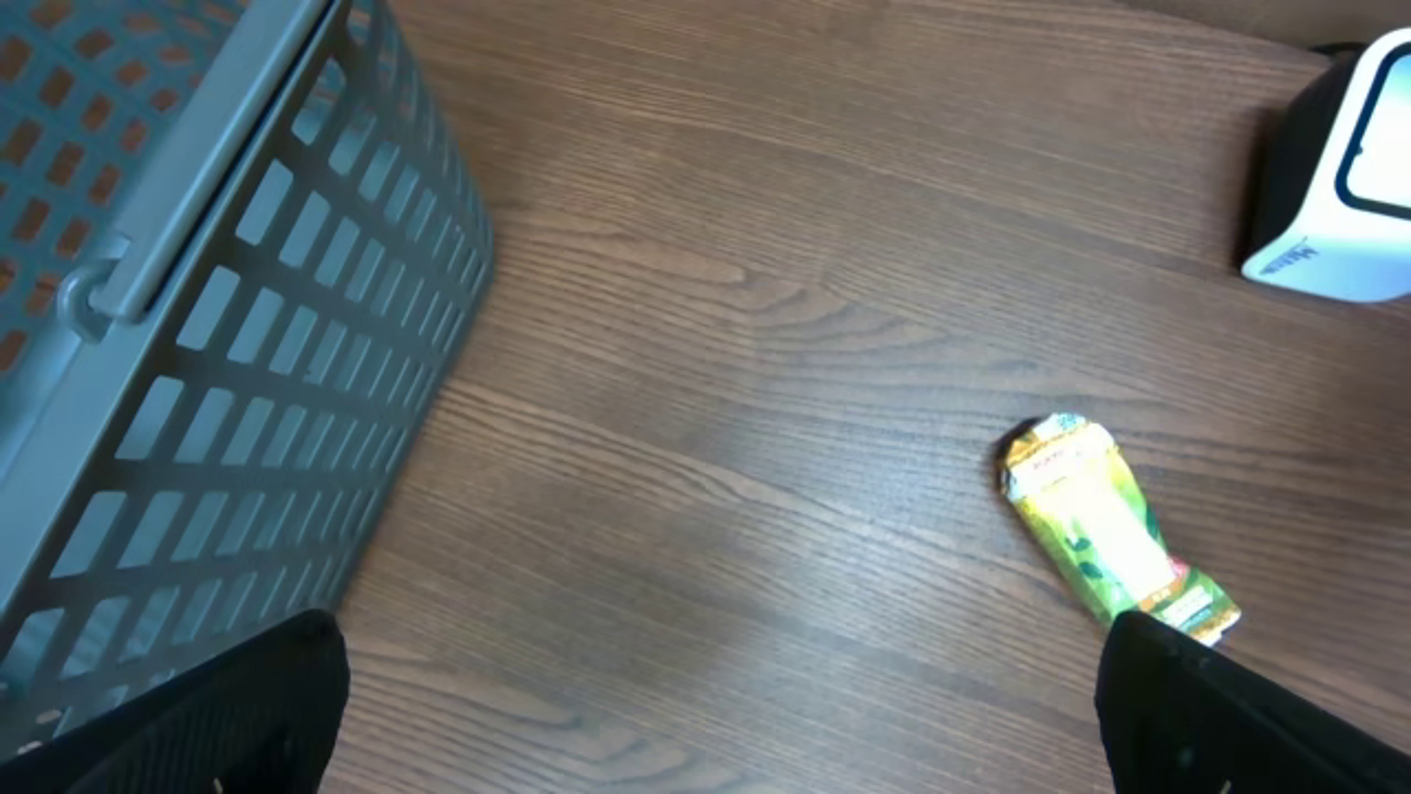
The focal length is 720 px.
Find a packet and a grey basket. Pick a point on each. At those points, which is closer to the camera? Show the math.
Packet: pixel (1070, 488), depth ≈ 38.9 cm
Grey basket: pixel (248, 228), depth ≈ 21.8 cm
Compare the depths: 21.8 < 38.9
Closer to the camera: grey basket
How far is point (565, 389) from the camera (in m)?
0.447
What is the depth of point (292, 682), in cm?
8.4
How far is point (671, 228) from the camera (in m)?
0.461
